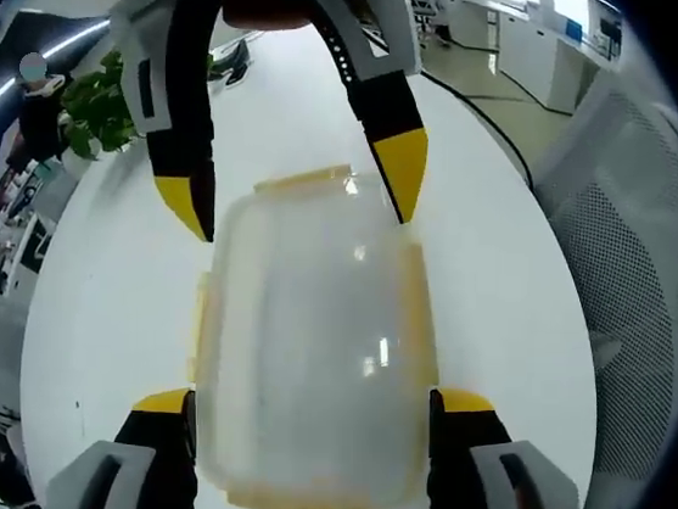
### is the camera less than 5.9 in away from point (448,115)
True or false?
False

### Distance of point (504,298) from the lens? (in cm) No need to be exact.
Point (504,298) sits about 16 cm away.

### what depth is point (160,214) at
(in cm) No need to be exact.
Looks like 30 cm.

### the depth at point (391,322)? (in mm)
Estimated at 174 mm.

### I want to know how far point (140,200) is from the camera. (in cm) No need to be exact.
It's 35 cm away.

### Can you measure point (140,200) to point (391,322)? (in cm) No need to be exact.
Best guess: 45 cm.

